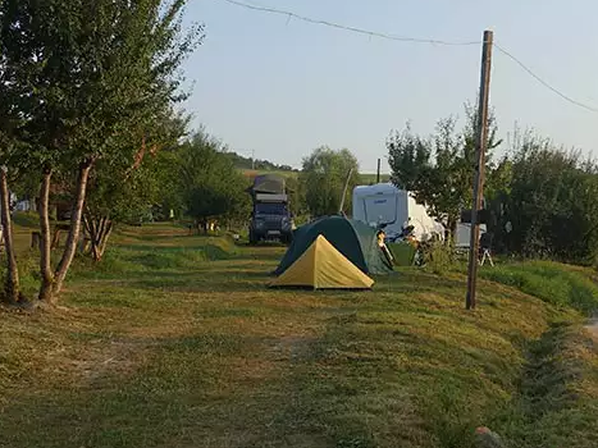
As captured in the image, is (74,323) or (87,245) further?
(87,245)

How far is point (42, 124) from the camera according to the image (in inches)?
493

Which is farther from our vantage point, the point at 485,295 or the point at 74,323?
the point at 485,295

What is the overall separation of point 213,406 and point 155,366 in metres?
1.92

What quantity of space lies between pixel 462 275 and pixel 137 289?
11345 millimetres

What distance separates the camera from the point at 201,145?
54.4 meters

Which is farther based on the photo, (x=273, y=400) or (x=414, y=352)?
(x=414, y=352)

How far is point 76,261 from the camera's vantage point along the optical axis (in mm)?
23952

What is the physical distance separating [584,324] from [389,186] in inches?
874

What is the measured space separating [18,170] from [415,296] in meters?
9.49

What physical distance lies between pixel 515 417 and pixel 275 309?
7800mm

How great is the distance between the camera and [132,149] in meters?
14.0

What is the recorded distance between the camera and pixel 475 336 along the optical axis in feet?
49.7

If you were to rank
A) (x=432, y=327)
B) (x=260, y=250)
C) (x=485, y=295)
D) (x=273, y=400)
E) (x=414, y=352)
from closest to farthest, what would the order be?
1. (x=273, y=400)
2. (x=414, y=352)
3. (x=432, y=327)
4. (x=485, y=295)
5. (x=260, y=250)

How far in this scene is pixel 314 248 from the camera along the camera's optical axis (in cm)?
2105

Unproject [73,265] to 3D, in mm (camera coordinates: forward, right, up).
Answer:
(23293, -4929, -916)

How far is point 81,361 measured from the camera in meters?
10.4

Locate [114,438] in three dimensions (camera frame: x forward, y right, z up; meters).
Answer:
(7.19, -1.25, -1.46)

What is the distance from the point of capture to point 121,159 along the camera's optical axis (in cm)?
1436

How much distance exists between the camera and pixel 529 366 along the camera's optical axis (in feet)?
45.9

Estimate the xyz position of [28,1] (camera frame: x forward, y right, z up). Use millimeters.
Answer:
(12336, -3105, 2551)

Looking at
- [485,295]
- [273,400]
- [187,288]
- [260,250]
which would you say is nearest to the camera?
[273,400]

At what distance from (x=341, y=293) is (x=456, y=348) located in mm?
7224
